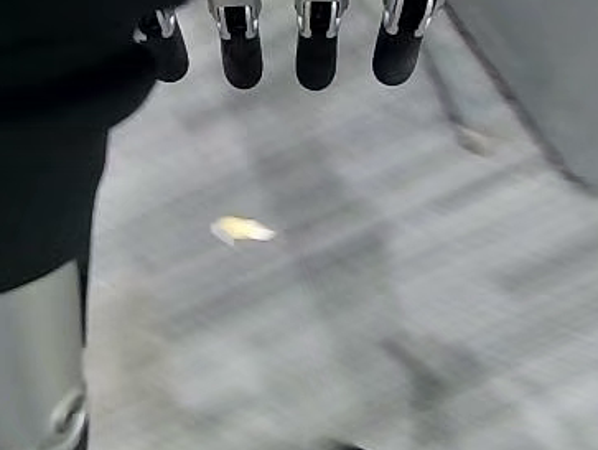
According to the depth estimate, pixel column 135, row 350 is 691 millimeters from the camera.
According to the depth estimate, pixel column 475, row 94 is 764 millimeters from the camera.
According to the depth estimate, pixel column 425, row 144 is 747 millimeters from the camera.
